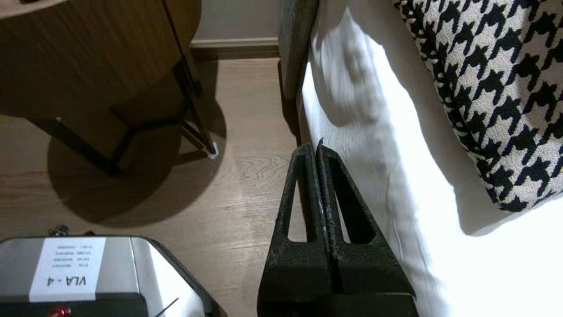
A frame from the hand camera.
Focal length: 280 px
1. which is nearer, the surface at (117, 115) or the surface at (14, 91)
the surface at (14, 91)
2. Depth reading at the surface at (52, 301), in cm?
45.6 centimetres
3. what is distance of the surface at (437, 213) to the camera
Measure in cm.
26.6 centimetres
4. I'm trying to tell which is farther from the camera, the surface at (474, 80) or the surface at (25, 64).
the surface at (25, 64)
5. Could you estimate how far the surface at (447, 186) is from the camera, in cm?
26.6 centimetres
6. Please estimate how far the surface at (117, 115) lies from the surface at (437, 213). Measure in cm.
88.3 centimetres
